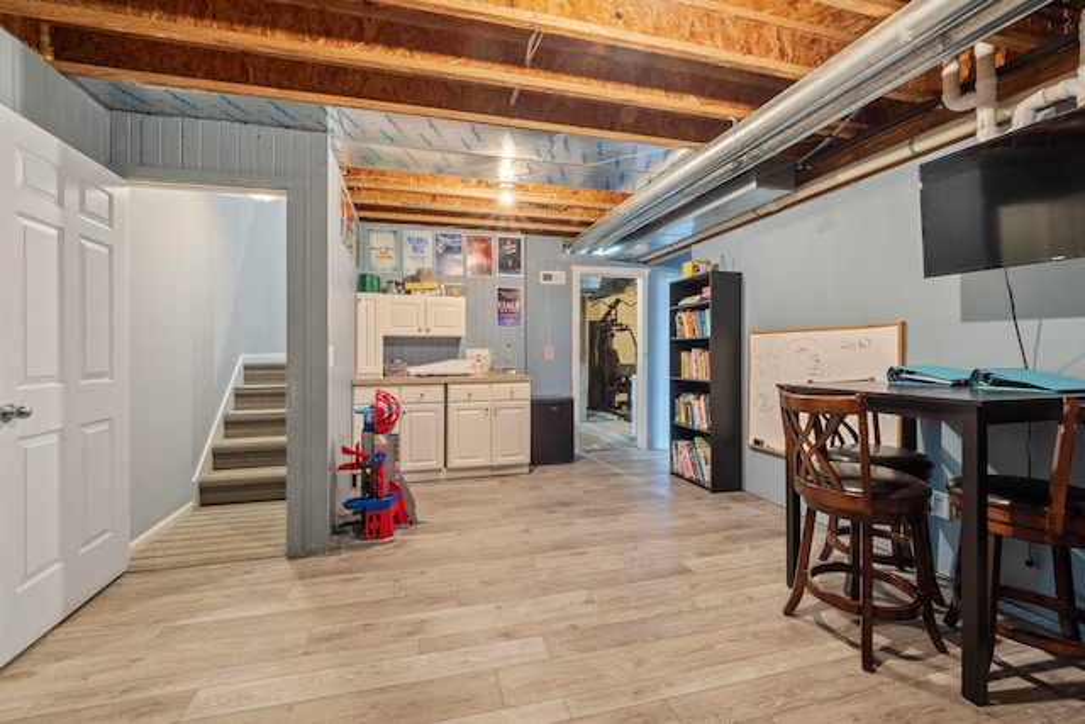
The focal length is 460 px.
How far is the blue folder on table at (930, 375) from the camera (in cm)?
202.2
